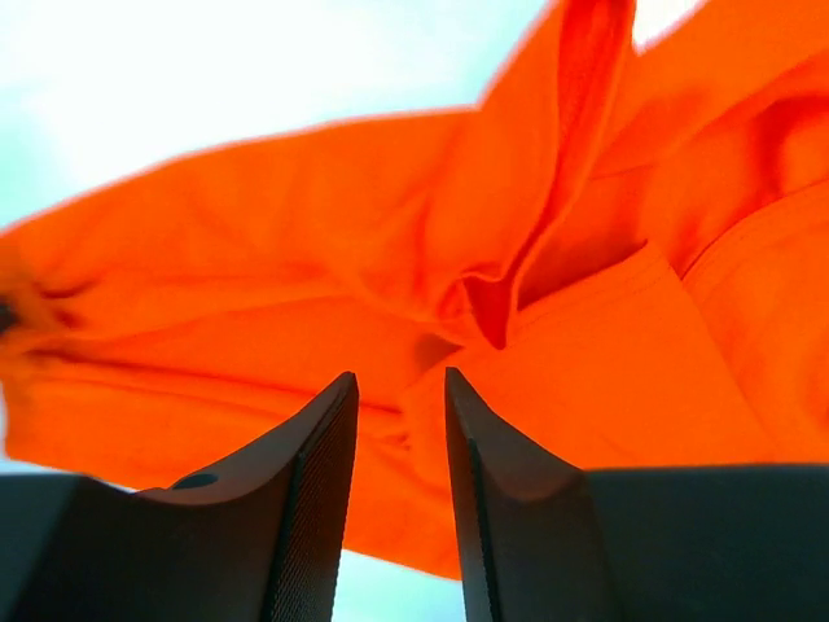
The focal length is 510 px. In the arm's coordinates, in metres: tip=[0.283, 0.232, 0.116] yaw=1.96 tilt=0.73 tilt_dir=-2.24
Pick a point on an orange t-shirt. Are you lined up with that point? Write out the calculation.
Orange t-shirt: at (259, 259)
Where the gripper would land if lowered vertically: (474, 320)
Error right in the picture: about -0.126 m
Error up in the picture: about 0.018 m
Picture right, in the arm's axes = (cos(yaw), sin(yaw)) = (cos(1.96), sin(1.96)) = (-0.379, 0.925)
Picture up, in the arm's axes = (-sin(yaw), cos(yaw)) = (-0.925, -0.379)
Move = error right * picture right + error up * picture up = -0.126 * (-0.379, 0.925) + 0.018 * (-0.925, -0.379) = (0.031, -0.123) m
Goal = tip + move = (0.283, 0.232) + (0.031, -0.123) = (0.314, 0.109) m
Distance to move = sqrt(0.031^2 + (-0.123)^2) = 0.127 m
Lined up (within 0.02 m)? 0.127 >= 0.02, so no
